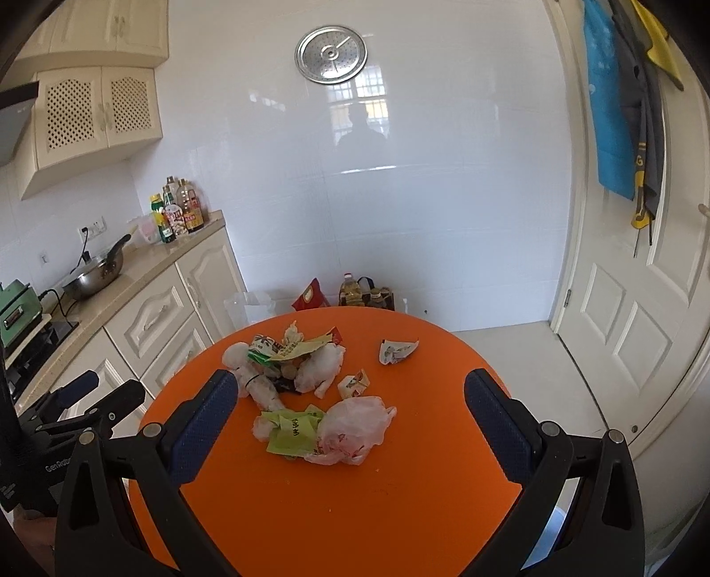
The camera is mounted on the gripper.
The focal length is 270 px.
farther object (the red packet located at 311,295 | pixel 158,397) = red packet located at 311,295
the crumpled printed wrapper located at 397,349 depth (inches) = 16.0
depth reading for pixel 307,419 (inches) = 12.0
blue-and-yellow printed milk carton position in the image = can't see any blue-and-yellow printed milk carton
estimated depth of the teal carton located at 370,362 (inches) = not visible
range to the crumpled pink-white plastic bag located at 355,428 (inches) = 10.0
